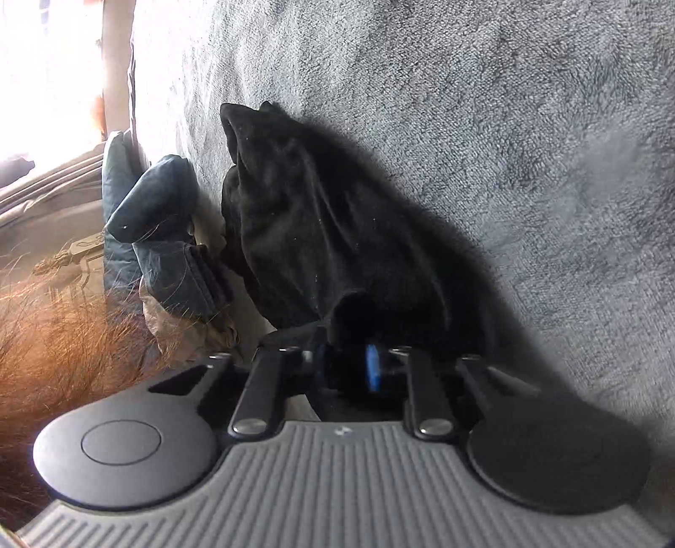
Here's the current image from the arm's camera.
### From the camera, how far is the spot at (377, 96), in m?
Estimated at 0.133 metres.

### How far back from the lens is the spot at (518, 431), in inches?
It's about 2.1 inches away.

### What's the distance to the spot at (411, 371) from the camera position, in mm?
Somewhere near 82 millimetres.

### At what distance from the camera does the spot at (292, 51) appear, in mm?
About 165 millimetres.

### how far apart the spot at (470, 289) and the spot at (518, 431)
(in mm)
82 millimetres

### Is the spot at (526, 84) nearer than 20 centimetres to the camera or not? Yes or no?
Yes.

